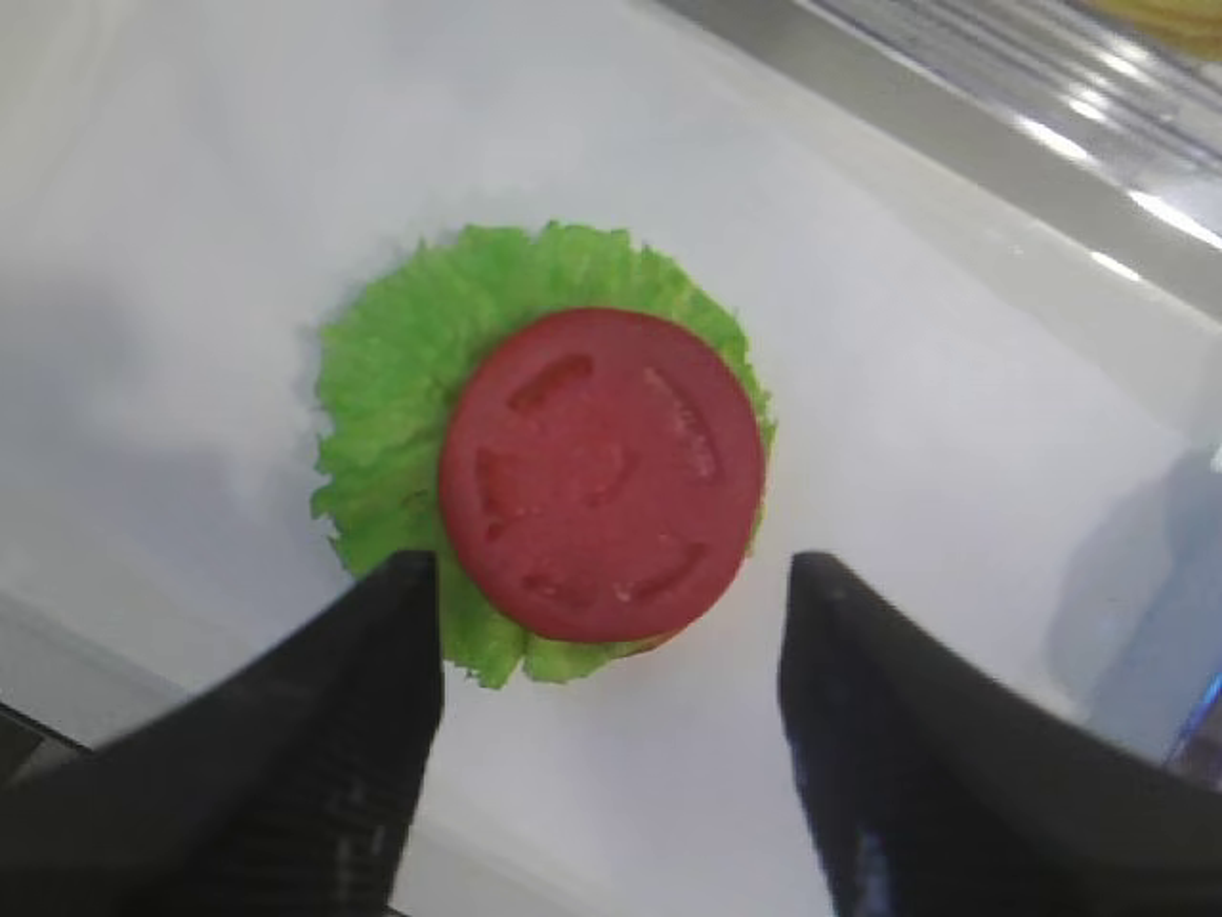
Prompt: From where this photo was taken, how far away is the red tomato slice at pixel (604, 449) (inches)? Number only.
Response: 8.8

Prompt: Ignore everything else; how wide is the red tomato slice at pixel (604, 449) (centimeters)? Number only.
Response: 7.7

